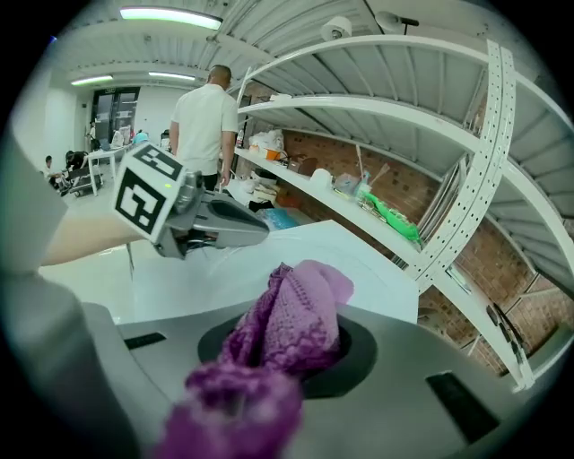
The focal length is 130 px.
As far as I can tell, point (167, 272) is 12.3 cm from the camera.
Seen from the camera, point (241, 282) lies at a depth of 15.2 cm.
In this image, point (309, 212) is behind point (367, 201) by roughly 95.9 cm.
distance from point (241, 282) to point (167, 272) is roughly 9.2 cm
The range from the camera to point (227, 280) is 14.8 cm.
Point (335, 173) is at a depth of 118.5 cm.
